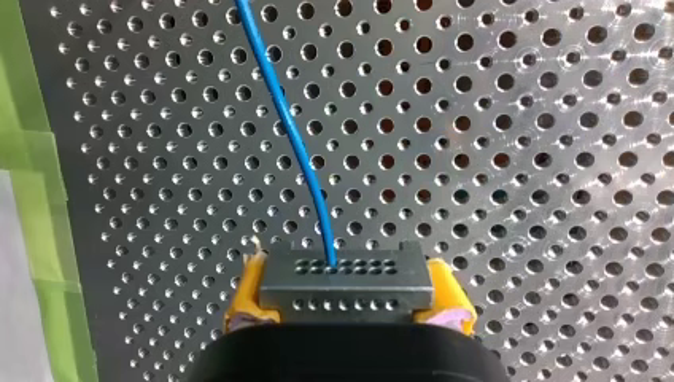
Q: Can you measure the perforated metal table at <517, 159> to pixel <199, 242>? A rough figure will do.
A: A straight line from the perforated metal table at <517, 159> to pixel <199, 242> would be 199 millimetres long.
Q: When you look at this photo, can you tell me which of the two, pixel <56, 288> or the perforated metal table at <517, 159>, is positioned farther away from the camera that took it?
A: Between pixel <56, 288> and the perforated metal table at <517, 159>, the more distant from the lens is pixel <56, 288>.
Q: Is it the case that pixel <617, 303> lies farther from the camera than pixel <199, 242>? (Y/N)
A: N
